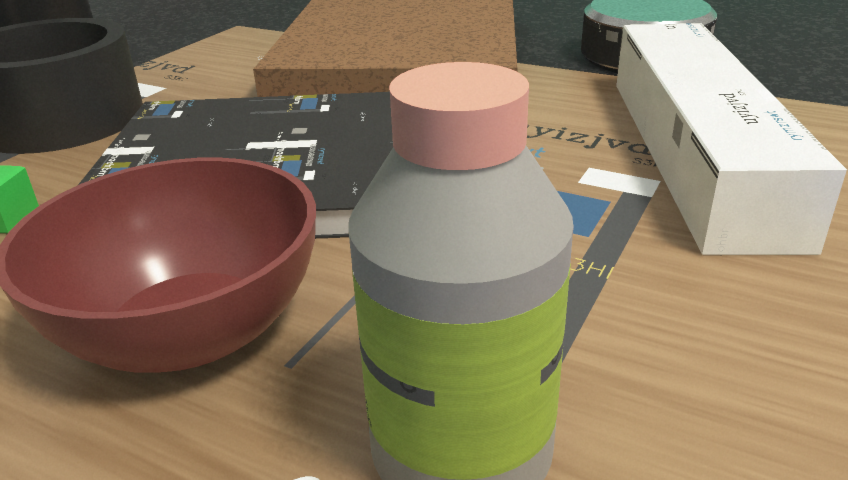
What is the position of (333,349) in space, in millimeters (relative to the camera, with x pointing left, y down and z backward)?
(31, 38, -252)

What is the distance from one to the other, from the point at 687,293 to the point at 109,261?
217 millimetres

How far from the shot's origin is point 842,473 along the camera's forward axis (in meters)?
0.201

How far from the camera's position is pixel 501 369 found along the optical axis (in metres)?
0.166

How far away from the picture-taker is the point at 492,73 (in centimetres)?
16.2

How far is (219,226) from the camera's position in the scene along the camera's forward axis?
0.289 metres

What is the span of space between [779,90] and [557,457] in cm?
33.0

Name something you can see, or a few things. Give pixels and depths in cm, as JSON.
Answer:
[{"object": "bowl", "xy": [162, 261], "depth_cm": 28.5}, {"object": "box", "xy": [726, 145], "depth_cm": 28.9}]

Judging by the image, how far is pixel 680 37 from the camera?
409mm

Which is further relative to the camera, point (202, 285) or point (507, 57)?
point (507, 57)

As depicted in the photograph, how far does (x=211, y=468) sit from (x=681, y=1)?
429 mm

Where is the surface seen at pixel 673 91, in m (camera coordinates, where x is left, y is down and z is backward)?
(-0.116, -0.069, -0.340)

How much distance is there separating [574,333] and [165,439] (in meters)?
0.138

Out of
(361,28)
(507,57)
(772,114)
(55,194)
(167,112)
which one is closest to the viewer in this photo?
(772,114)

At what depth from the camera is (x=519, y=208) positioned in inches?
6.13

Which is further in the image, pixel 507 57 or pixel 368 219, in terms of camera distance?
pixel 507 57

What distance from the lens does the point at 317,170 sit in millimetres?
337

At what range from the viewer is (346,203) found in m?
0.309
